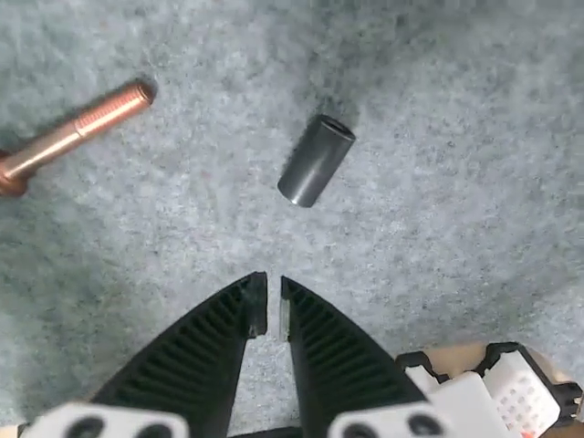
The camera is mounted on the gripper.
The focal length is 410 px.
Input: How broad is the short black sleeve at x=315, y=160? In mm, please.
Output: Approximately 18 millimetres
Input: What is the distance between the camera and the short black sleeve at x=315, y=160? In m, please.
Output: Approximately 0.16 metres
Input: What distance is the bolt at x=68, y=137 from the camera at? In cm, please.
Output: Approximately 16 centimetres
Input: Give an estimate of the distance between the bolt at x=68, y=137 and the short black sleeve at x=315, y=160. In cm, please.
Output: Approximately 9 centimetres
